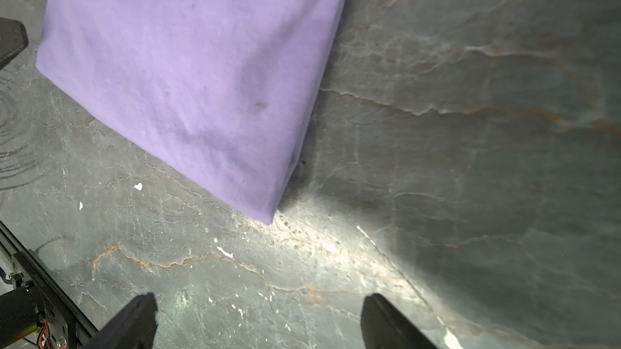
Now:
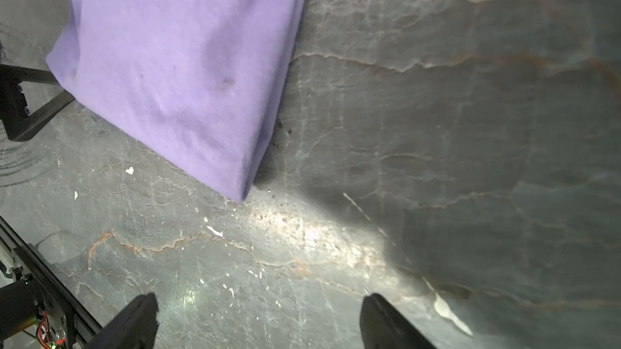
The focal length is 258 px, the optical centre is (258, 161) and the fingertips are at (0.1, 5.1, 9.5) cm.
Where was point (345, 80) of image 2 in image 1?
[361, 118]
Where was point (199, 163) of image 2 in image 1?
[227, 184]
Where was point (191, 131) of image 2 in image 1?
[219, 152]
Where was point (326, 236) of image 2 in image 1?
[338, 265]
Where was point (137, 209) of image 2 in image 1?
[145, 225]
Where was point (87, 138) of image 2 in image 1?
[95, 151]
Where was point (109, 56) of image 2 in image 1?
[128, 71]
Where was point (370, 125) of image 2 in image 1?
[384, 162]
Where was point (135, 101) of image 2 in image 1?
[158, 118]
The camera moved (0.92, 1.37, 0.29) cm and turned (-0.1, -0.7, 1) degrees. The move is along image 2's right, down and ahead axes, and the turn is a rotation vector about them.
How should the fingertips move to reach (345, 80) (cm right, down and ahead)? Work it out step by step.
Match in image 1: (361, 118)
Lens distortion: small
Corrected for the turn = (361, 118) rotated by (0.1, 0.7, -1) degrees = (364, 115)
Disparity in y = 115 - 80 = 35 px
Pixels from centre = 115 - 161 = -46 px
Depth = (focal length · move down - pixels from centre · move ahead) / disparity = (258 · 1.37 - (-46) · 0.29) / 35 = (353.46 - (-13.34)) / 35 = 366.8 / 35 = 10.5 cm
Right of the camera ≈ 3.6 cm
Down from the camera ≈ -3.1 cm
Offset = (right, down, depth) - fingertips = (3.6, -3.1, 10.5) - (0.1, 5.1, 9.5) = (3.5, -8.2, 1.0) cm
Between the fingers? no
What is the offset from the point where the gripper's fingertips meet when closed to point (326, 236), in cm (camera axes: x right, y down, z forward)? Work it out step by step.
Match in image 1: (338, 265)
Lens distortion: small
Corrected for the turn = (338, 265) rotated by (0.1, 0.7, -1) degrees = (343, 263)
Disparity in y = 263 - 236 = 27 px
Pixels from centre = 263 - 161 = 102 px
Depth = (focal length · move down - pixels from centre · move ahead) / disparity = (258 · 1.37 - 102 · 0.29) / 27 = (353.46 - 29.58) / 27 = 323.88 / 27 = 12.0 cm
Right of the camera ≈ 3.2 cm
Down from the camera ≈ 3.3 cm
Offset = (right, down, depth) - fingertips = (3.2, 3.3, 12.0) - (0.1, 5.1, 9.5) = (3.1, -1.8, 2.5) cm
Between the fingers? no
